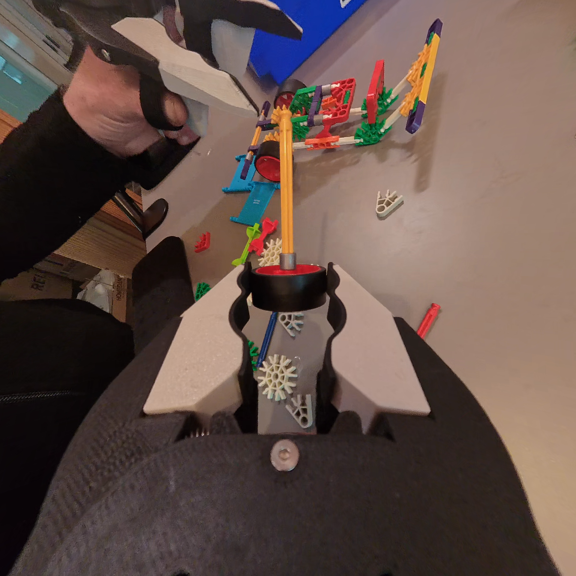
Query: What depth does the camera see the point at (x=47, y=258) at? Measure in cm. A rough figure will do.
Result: Roughly 243 centimeters.
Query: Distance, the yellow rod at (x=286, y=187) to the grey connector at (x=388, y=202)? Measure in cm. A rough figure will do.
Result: Just about 13 centimeters.
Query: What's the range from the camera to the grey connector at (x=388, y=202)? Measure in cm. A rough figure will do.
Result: Around 22 centimeters.
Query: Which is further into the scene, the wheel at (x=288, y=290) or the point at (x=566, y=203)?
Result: The point at (x=566, y=203) is further away.
